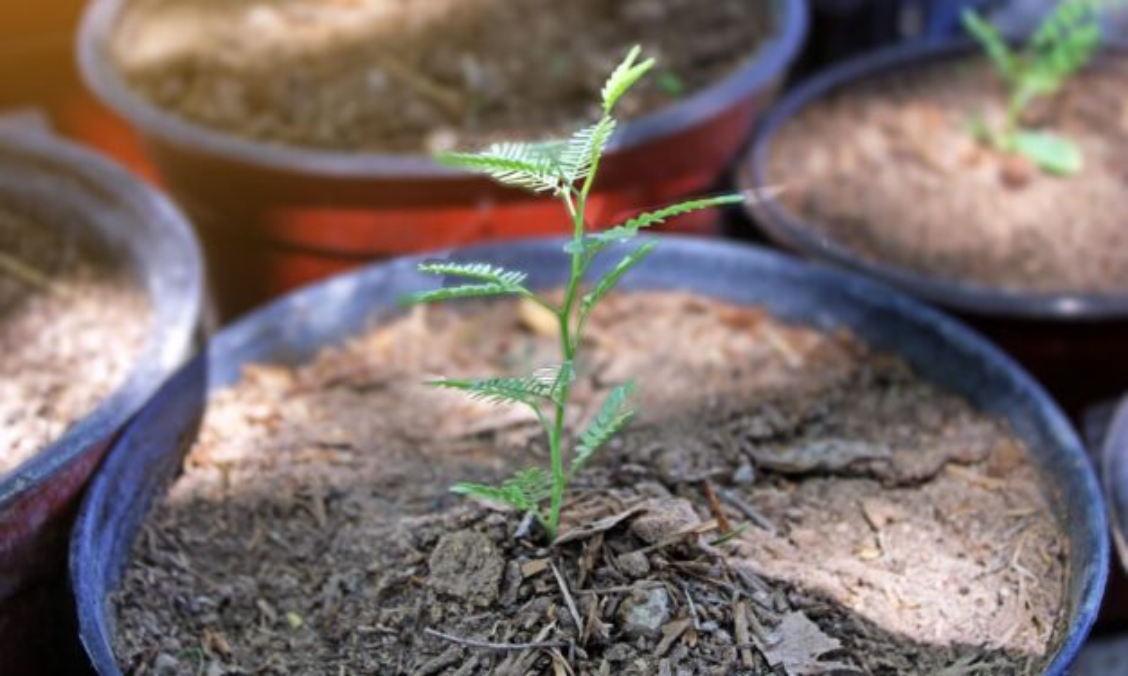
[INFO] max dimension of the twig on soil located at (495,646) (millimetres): 34
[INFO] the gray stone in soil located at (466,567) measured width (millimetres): 17
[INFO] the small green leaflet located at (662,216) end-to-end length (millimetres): 35
